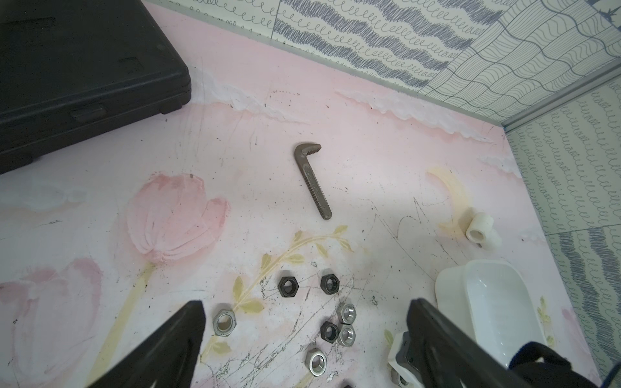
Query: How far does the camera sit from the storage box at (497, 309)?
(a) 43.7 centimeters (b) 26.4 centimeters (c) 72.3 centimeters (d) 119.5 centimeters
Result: a
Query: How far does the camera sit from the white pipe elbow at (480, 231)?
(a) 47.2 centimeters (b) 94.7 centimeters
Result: a
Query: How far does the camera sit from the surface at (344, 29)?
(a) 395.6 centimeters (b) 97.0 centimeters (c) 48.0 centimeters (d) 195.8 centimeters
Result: c
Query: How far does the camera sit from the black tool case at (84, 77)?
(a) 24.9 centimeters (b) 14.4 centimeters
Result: a
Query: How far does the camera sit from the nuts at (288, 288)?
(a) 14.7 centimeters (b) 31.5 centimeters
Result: b
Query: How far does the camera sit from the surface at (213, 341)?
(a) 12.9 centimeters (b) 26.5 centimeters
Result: b
